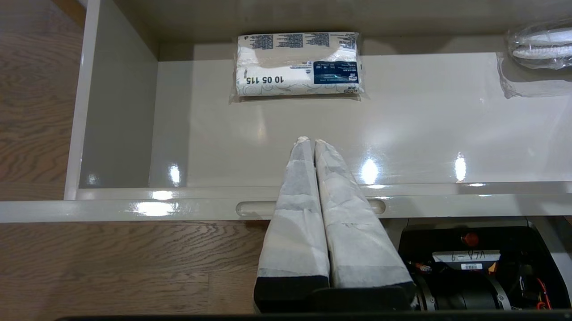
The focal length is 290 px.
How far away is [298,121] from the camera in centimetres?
48.3

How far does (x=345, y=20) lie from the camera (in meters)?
0.463

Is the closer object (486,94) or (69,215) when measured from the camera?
(69,215)

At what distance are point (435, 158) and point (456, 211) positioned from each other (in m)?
0.247

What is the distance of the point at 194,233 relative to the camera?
84.7 cm

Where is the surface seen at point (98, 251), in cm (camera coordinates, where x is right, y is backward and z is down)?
(-55.2, -84.3, 25.3)

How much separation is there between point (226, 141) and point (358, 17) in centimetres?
28.6

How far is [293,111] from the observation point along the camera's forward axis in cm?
48.7

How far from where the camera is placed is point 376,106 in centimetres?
48.6

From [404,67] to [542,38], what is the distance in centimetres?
19.8

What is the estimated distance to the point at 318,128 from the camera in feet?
1.575

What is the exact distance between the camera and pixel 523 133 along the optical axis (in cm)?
47.0

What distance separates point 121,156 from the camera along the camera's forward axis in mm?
402

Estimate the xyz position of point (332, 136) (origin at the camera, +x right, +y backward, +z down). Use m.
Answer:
(0.072, -0.476, -0.046)

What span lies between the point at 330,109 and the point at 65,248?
2.867 ft

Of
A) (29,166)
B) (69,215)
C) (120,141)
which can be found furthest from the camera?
(29,166)

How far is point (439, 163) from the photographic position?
46.4 centimetres

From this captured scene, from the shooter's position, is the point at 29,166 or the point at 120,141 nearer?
the point at 120,141

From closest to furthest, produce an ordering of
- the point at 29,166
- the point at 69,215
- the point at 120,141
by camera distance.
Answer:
the point at 69,215
the point at 120,141
the point at 29,166

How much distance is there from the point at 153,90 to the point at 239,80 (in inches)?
6.00

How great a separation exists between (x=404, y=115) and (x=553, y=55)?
221 mm

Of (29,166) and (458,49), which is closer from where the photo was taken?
(458,49)

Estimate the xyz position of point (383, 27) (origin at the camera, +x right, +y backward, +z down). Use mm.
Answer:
(156, -480, -226)
